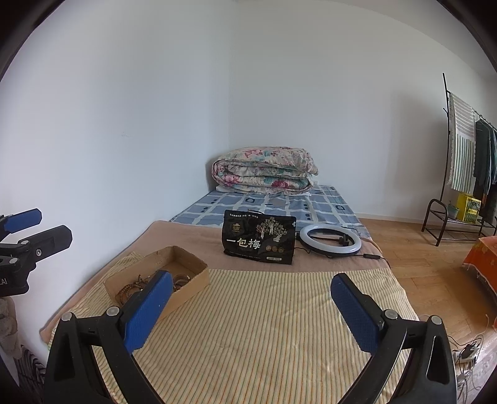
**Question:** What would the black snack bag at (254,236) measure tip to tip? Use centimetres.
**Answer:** 23.6 centimetres.

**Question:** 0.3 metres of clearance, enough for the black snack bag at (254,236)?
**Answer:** Yes.

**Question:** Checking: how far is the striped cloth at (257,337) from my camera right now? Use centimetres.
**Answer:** 34.4 centimetres.

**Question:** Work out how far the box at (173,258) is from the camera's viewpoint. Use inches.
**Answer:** 22.4 inches.

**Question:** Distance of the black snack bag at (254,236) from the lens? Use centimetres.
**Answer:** 60.7 centimetres.

